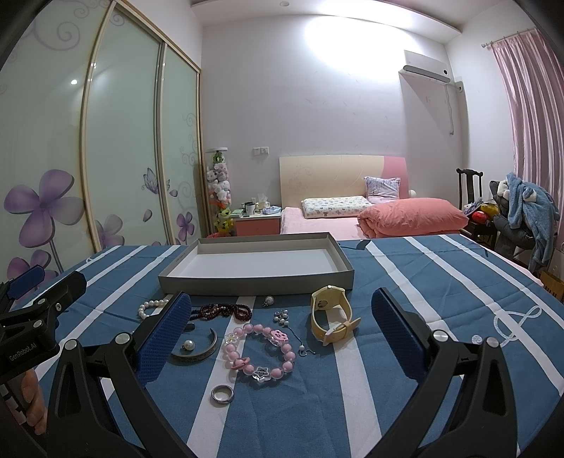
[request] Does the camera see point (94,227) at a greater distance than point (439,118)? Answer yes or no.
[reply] no
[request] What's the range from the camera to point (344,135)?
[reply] roughly 7.1 feet
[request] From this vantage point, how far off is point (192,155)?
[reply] roughly 6.7 feet
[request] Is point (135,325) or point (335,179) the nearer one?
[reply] point (135,325)
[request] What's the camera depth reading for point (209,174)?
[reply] roughly 7.0 feet
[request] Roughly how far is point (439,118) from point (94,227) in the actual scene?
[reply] roughly 11.6 feet
